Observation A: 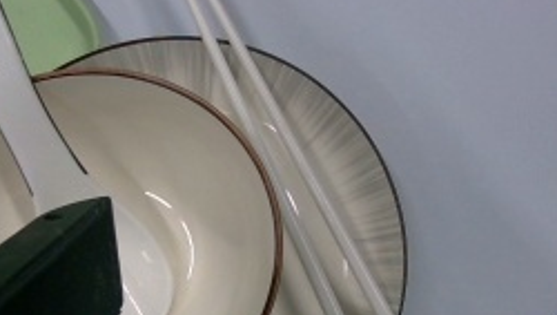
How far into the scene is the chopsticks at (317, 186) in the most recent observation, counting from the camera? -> 22.0 cm
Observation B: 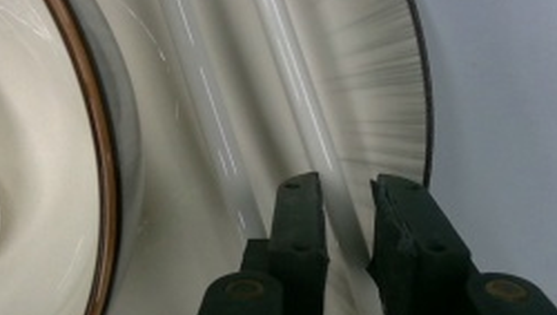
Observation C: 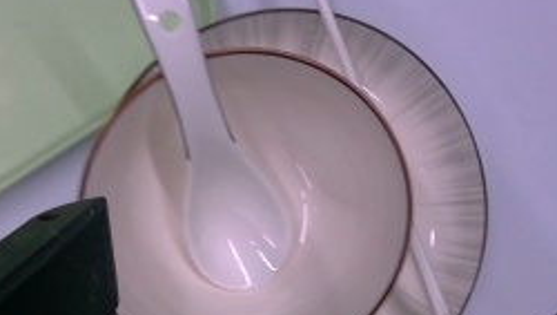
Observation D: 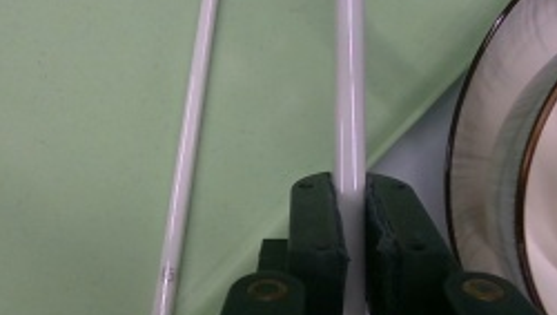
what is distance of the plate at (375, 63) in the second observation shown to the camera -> 9.6 cm
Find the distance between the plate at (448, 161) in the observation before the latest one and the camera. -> 23.8 cm
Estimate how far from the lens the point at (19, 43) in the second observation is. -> 11.1 cm
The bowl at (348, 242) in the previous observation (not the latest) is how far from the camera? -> 20.9 cm
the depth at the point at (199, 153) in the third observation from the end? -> 11.3 cm
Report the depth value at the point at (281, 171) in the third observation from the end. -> 11.2 cm
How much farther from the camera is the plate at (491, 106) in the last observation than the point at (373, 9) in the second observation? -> 6.0 cm
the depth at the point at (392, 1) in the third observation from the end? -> 11.0 cm
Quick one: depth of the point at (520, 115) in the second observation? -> 14.5 cm
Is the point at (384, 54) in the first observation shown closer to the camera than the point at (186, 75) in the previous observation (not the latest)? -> No
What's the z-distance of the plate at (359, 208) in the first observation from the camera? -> 21.7 cm
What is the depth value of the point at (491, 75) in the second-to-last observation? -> 27.2 cm
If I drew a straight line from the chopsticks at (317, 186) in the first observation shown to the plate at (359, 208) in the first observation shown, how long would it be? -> 2.2 cm
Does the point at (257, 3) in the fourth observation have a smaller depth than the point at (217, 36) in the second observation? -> No
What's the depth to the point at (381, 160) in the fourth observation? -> 18.6 cm
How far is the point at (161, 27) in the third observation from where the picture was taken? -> 15.8 cm
